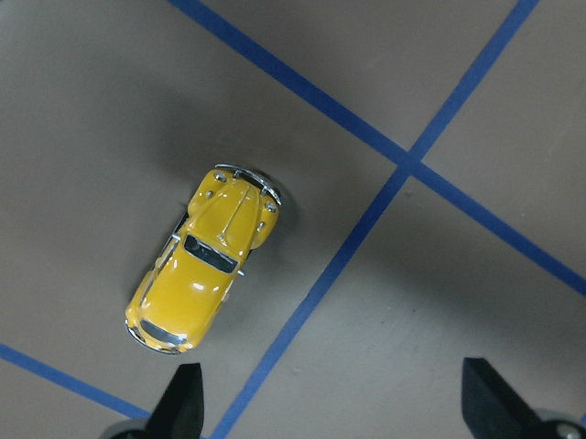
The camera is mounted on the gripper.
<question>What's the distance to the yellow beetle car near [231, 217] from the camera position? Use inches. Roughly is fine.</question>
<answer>9</answer>
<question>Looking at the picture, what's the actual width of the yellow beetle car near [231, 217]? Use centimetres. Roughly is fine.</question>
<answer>4</answer>
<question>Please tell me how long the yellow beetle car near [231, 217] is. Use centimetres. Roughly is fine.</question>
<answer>12</answer>
